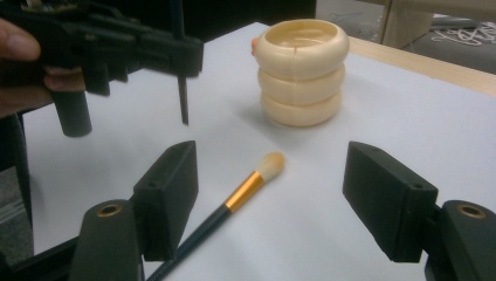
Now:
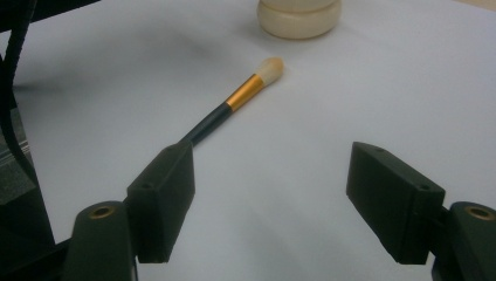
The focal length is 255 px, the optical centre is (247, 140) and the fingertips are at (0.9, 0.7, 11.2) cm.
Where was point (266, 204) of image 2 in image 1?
out of view
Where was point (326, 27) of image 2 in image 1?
[329, 115]
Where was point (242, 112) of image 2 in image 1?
[241, 212]
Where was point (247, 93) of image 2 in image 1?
[247, 192]
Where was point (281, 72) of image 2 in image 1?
[282, 166]
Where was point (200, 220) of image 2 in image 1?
out of view
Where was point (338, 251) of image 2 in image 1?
out of view
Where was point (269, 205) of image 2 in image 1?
out of view
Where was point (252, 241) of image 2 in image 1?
out of view
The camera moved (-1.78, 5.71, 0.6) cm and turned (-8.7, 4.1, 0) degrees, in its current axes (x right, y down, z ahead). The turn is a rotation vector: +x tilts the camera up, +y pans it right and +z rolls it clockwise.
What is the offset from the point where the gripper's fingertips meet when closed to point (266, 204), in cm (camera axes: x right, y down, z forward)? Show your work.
In image 1: out of view, so can't triangulate
Estimated depth ≈ 17.9 cm
Right of the camera = (x − centre x) × depth ÷ focal length = (266 − 247) × 17.9 ÷ 255 = 1.3 cm
Down from the camera = (y − centre y) × depth ÷ focal length = (204 − 140) × 17.9 ÷ 255 = 4.5 cm
Offset = (right, down, depth) − fingertips = (1.3, 4.5, 17.9) − (0.9, 0.7, 11.2) = (0.4, 3.8, 6.7) cm
If I closed now, would that point be between the fingertips? no
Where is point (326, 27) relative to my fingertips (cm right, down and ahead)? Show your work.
In image 1: (329, 115)
Lens distortion: small
Corrected for the turn = (329, 115) rotated by (8.7, -4.1, 0) degrees = (311, 76)
Disparity in y = 76 − 27 = 49 px
Pixels from centre = 76 − 140 = -64 px
Depth = (focal length × move down − pixels from centre × move ahead) ÷ disparity = (255 × 5.71 − (-64) × 0.6) ÷ 49 = (1456.05 − (-38.4)) ÷ 49 = 1494.45 ÷ 49 = 30.5 cm
Right of the camera = (x − centre x) × depth ÷ focal length = (326 − 247) × 30.5 ÷ 255 = 9.4 cm
Down from the camera = (y − centre y) × depth ÷ focal length = (27 − 140) × 30.5 ÷ 255 = -13.5 cm
Offset = (right, down, depth) − fingertips = (9.4, -13.5, 30.5) − (0.9, 0.7, 11.2) = (8.5, -14.2, 19.3) cm
If I closed now, would that point be between the fingertips? no
